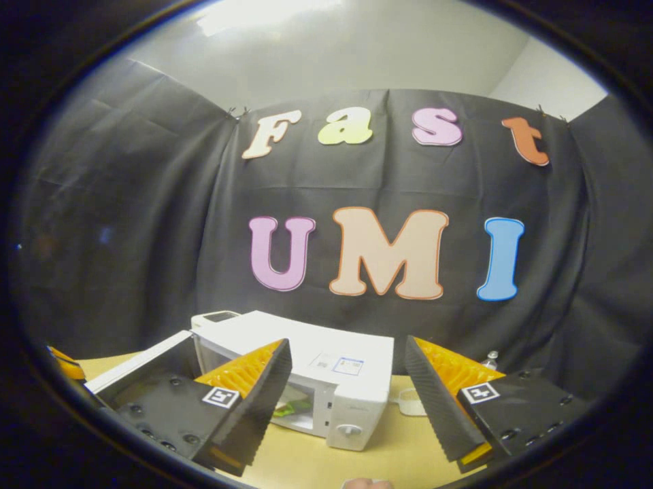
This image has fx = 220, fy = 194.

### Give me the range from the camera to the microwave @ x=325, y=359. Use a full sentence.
The z-distance from the camera to the microwave @ x=325, y=359 is 38.0 centimetres.

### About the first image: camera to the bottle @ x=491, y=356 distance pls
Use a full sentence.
The range from the camera to the bottle @ x=491, y=356 is 43.1 centimetres.

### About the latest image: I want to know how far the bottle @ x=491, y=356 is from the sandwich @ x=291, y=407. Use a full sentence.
Measured point to point, the bottle @ x=491, y=356 and the sandwich @ x=291, y=407 are 59.2 centimetres apart.

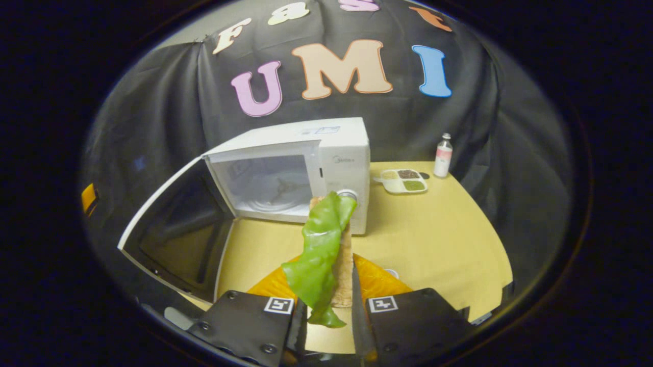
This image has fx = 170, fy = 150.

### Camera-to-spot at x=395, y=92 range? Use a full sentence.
The camera is separated from the spot at x=395, y=92 by 53.3 centimetres.

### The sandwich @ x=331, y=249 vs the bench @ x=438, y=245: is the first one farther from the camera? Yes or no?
no

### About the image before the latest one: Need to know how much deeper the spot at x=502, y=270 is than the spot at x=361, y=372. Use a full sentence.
Relative to the camera, the spot at x=502, y=270 is deeper than the spot at x=361, y=372 by 22.5 centimetres.

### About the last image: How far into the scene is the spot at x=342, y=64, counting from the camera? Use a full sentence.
The spot at x=342, y=64 lies at roughly 49.1 centimetres from the camera.

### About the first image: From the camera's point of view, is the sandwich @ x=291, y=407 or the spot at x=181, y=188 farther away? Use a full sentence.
For the spot at x=181, y=188 versus the sandwich @ x=291, y=407, the deeper object is the spot at x=181, y=188.

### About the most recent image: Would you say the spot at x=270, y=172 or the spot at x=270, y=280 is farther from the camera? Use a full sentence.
Comparing the spot at x=270, y=172 with the spot at x=270, y=280, the object at greater depth is the spot at x=270, y=172.

